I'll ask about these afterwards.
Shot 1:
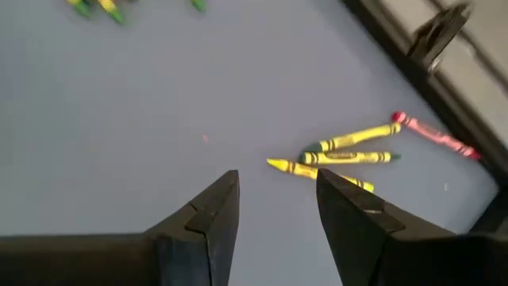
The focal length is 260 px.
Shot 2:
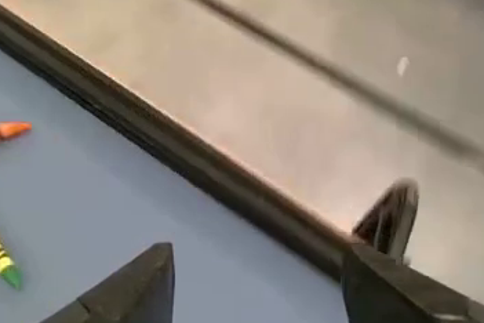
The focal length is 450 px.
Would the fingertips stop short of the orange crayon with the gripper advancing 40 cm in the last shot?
no
